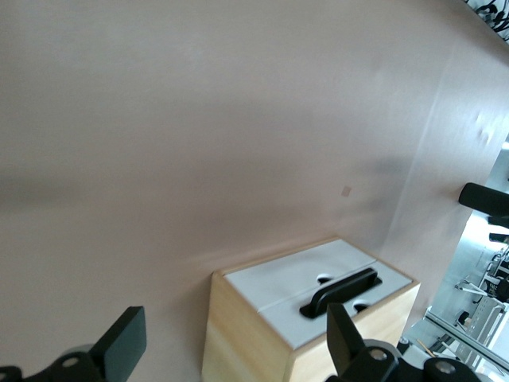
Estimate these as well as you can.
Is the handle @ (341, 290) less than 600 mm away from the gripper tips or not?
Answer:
Yes.
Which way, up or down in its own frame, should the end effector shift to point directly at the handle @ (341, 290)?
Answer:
Down.
